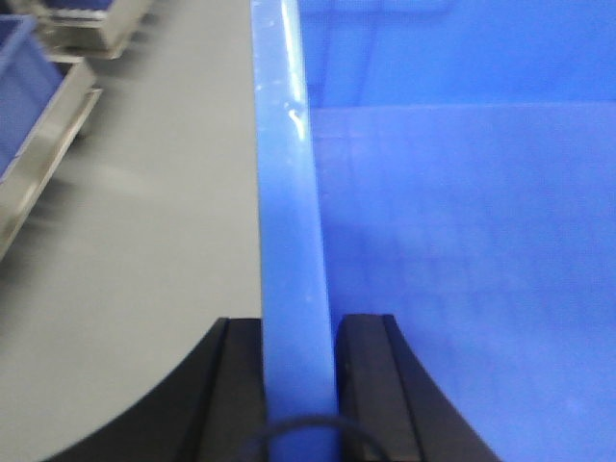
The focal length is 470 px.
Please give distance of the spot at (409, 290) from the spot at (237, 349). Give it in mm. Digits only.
197
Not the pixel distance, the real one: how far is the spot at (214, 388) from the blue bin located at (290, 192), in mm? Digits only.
40
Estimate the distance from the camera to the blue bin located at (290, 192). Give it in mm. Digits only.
98
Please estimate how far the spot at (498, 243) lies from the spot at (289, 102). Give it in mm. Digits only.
217
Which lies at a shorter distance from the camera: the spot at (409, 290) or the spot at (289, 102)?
spot at (289, 102)
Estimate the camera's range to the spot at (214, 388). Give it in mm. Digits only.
86
